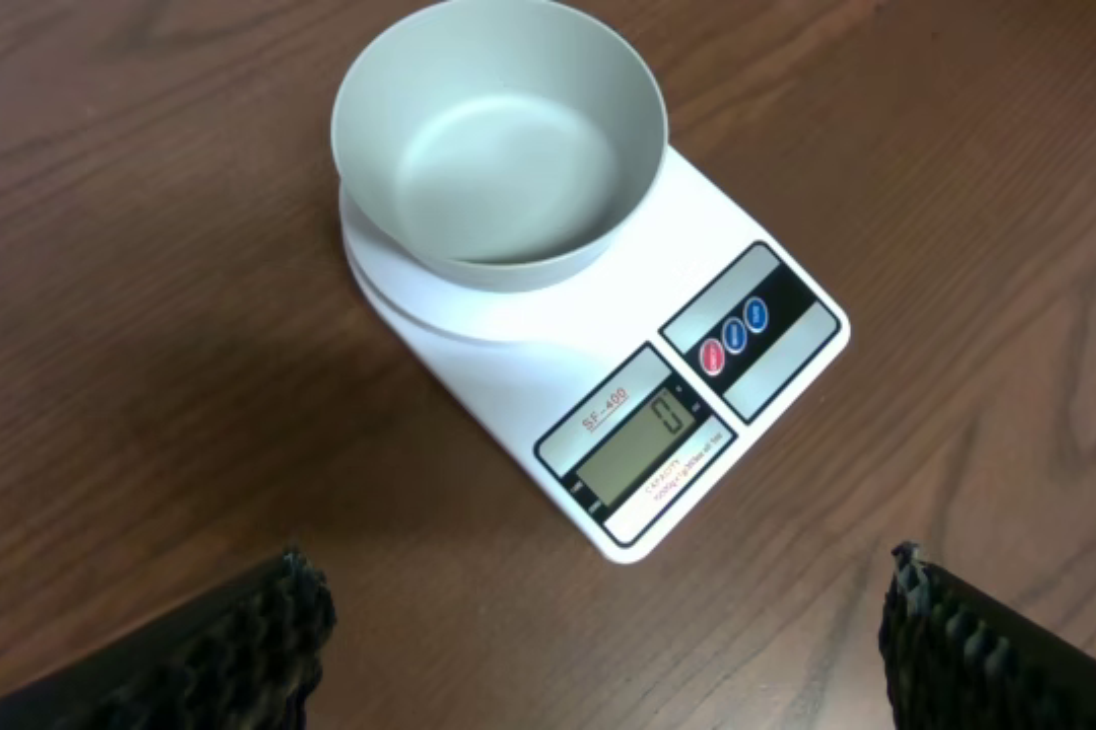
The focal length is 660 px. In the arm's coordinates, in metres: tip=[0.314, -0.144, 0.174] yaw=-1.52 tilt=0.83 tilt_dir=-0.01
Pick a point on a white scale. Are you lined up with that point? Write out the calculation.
White scale: at (628, 372)
Spot straight below the gripper: (577, 611)
Gap right in the image: about 0.018 m
Gap up in the image: about 0.093 m
Image right, in the arm's axes = (cos(yaw), sin(yaw)) = (cos(-1.52), sin(-1.52)) = (0.051, -0.999)
Image up, in the arm's axes = (-sin(yaw), cos(yaw)) = (0.999, 0.051)
Move = gap right * image right + gap up * image up = 0.018 * (0.051, -0.999) + 0.093 * (0.999, 0.051) = (0.094, -0.013) m
New position = tip + move = (0.314, -0.144) + (0.094, -0.013) = (0.408, -0.157) m
Distance to move = sqrt(0.094^2 + (-0.013)^2) = 0.095 m
Lined up (within 0.02 m)? 0.095 >= 0.02, so no
